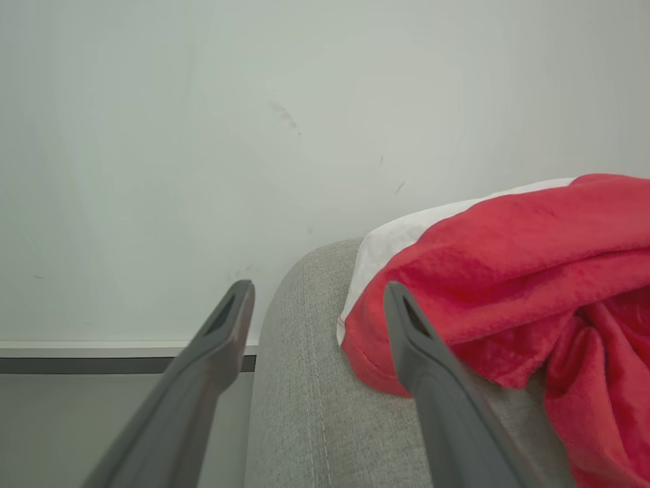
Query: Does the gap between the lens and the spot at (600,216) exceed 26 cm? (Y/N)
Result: N
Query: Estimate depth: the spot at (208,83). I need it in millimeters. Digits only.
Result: 388
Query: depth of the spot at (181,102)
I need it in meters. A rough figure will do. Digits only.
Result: 0.39
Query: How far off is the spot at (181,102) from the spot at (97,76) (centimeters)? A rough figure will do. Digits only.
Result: 9
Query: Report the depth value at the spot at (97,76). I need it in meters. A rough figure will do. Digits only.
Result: 0.37
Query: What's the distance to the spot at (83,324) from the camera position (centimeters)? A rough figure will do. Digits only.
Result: 49
